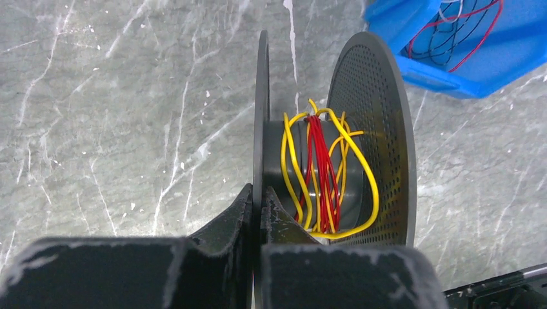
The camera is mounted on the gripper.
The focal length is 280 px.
Measured from the camera, the spot at (133,197) is 29.7 cm away.
For the spot at (30,114) versus the spot at (511,213), closer to the camera is the spot at (30,114).
The z-distance from the camera to the spot at (164,201) is 30.6 cm.
The picture puts the spot at (334,232) at a depth of 16.5 cm.
The spot at (317,261) appears at a camera distance of 3.3 cm.
